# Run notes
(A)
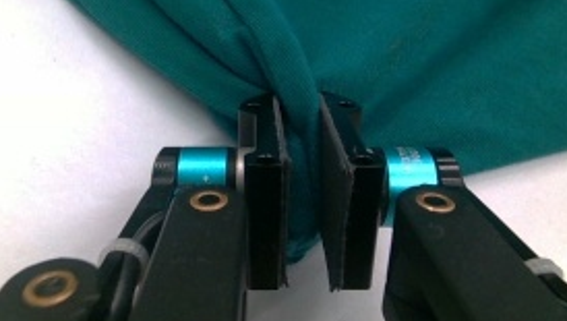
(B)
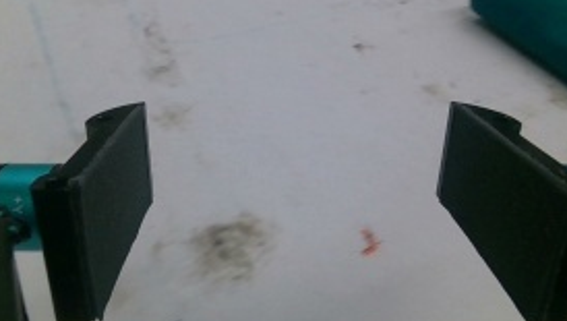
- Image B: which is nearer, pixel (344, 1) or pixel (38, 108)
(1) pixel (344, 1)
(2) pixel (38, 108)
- (2) pixel (38, 108)
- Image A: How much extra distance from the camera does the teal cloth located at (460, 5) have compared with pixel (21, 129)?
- 0.9 inches.
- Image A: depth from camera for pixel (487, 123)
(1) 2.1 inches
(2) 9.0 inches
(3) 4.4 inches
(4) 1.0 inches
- (3) 4.4 inches
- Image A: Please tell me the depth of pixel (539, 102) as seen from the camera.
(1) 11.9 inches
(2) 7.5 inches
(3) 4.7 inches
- (3) 4.7 inches
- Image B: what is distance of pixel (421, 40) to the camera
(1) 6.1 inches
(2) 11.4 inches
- (2) 11.4 inches
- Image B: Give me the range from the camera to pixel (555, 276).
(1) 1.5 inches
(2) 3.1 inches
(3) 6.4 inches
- (2) 3.1 inches
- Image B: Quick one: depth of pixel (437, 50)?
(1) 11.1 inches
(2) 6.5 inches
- (1) 11.1 inches
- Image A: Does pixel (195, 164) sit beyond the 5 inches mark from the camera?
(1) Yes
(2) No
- (2) No
